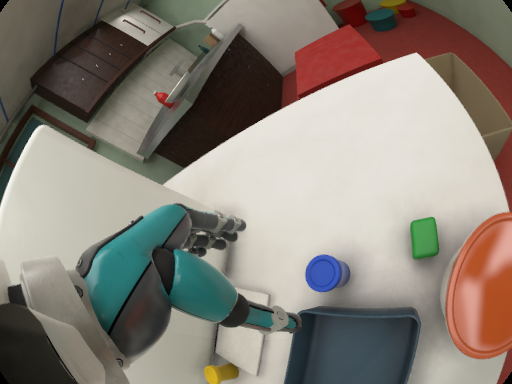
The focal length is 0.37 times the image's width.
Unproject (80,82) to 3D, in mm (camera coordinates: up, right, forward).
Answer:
(1069, -1713, 1034)

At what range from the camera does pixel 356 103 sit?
0.279 m

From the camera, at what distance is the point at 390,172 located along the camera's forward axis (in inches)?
7.96

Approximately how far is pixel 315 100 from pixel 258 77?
71.23 inches

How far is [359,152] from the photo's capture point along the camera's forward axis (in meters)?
0.246

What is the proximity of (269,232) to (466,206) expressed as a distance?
11.57 inches

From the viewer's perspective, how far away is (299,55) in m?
0.831

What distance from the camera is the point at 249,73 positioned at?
5.593 ft

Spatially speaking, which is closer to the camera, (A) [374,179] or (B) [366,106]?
(A) [374,179]

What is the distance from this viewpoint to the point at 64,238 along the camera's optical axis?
0.494 feet

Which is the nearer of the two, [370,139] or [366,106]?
[370,139]

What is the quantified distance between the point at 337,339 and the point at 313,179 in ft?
0.768

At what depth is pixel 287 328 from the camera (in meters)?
0.071

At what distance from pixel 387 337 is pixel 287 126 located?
40.7 centimetres

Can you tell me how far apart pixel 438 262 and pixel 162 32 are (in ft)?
10.876

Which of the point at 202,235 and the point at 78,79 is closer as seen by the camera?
the point at 202,235

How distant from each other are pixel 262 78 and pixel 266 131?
72.31 inches

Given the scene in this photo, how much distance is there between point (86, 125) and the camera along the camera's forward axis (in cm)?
139.1

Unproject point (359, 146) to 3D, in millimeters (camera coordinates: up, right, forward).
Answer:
(69, 156, 250)

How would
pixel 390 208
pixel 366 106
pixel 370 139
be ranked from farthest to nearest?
1. pixel 366 106
2. pixel 370 139
3. pixel 390 208

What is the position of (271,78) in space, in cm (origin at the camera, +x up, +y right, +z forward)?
(140.6, 19.2, 204.0)

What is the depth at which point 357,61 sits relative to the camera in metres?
0.517

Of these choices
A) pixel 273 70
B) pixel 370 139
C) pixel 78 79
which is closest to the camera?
pixel 370 139
